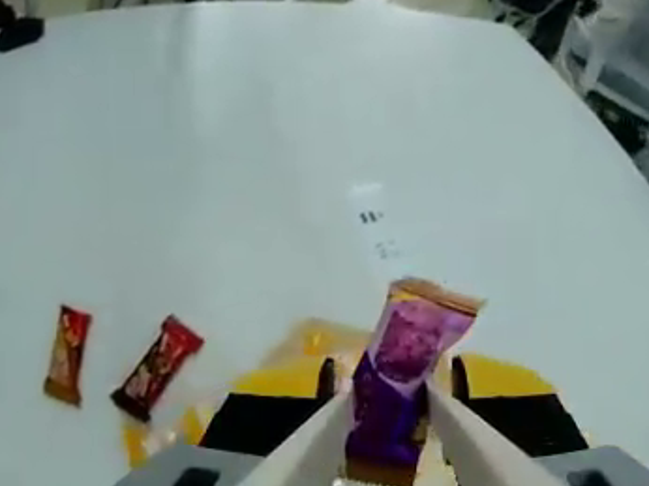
Input: How far into the scene is the spot at pixel (109, 349), counting from the camera (millimetres)? Just the number.
Output: 302
Input: How far into the scene is the spot at pixel (72, 293), counting from the camera (millimetres)? Just the number.
Output: 317
Input: How far into the scene is the spot at pixel (334, 53), counting from the camera (millimetres)? Just the number.
Output: 579
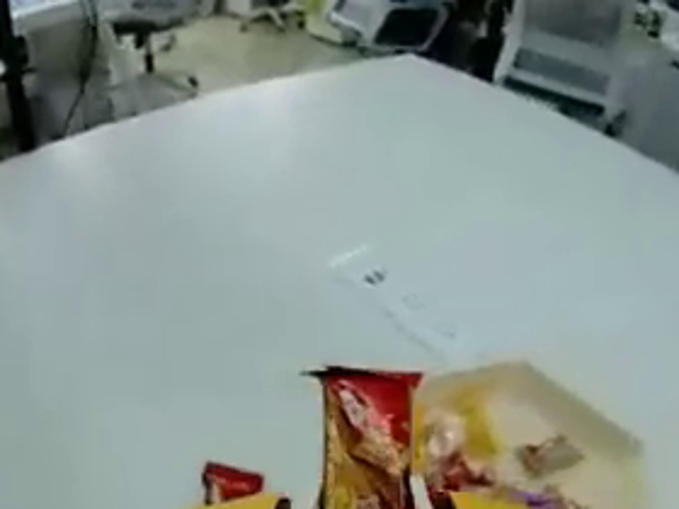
Input: How far into the scene is the spot at pixel (347, 6), counting from the camera (millimetres)? Just the number.
Output: 2349
Input: How far into the scene is the spot at pixel (600, 309), counting from the camera (millimetres)? Just the number.
Output: 449
Input: How far into the scene is the spot at pixel (32, 379), counting from the camera (millimetres)? Just the number.
Output: 340
